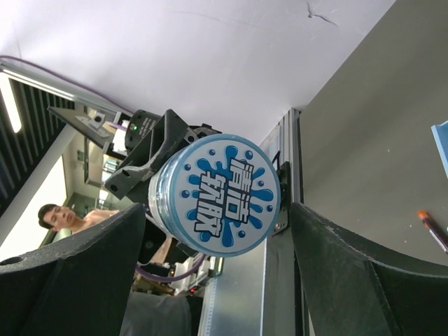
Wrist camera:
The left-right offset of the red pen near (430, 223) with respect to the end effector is 25.0cm right.
